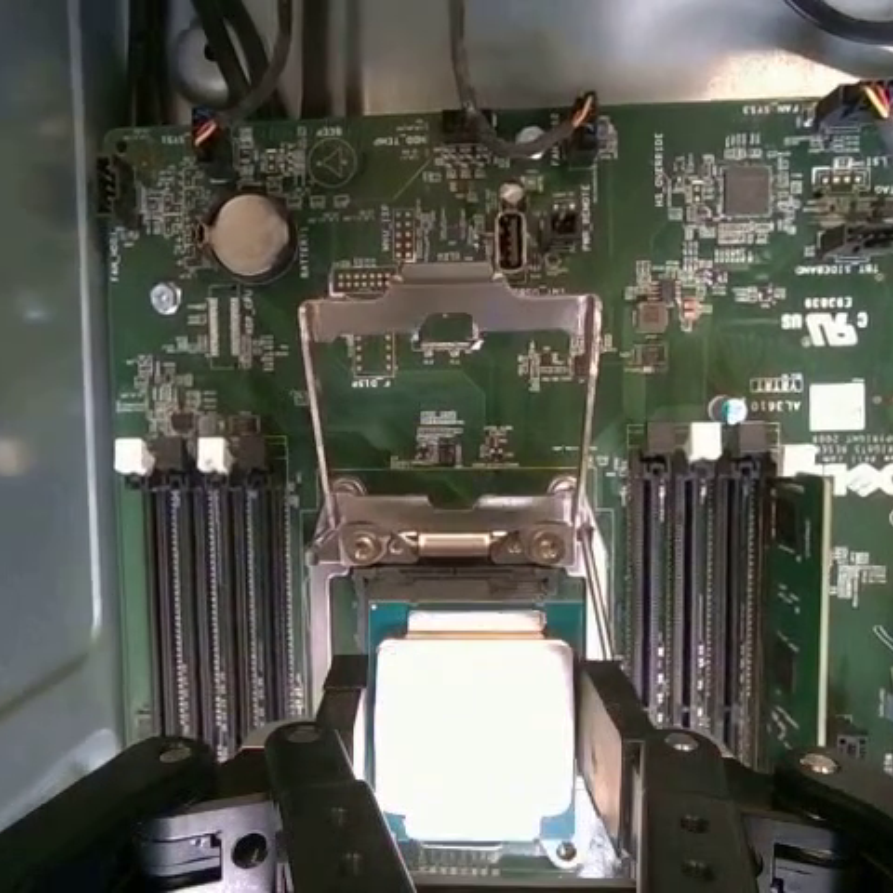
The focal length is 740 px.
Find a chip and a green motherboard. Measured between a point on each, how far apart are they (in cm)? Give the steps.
Chip: pixel (745, 181), depth ≈ 17.7 cm
Green motherboard: pixel (778, 287), depth ≈ 17.9 cm
Offset across the image ≈ 2.7 cm
Depth offset = 17.9 - 17.7 = 0.2 cm
Straight-line distance = √(offset across the image² + depth offset²) = √(2.7² + 0.2²) = 2.7 cm
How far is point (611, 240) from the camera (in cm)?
18.1
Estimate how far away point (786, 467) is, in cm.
16.3
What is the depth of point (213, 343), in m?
0.190
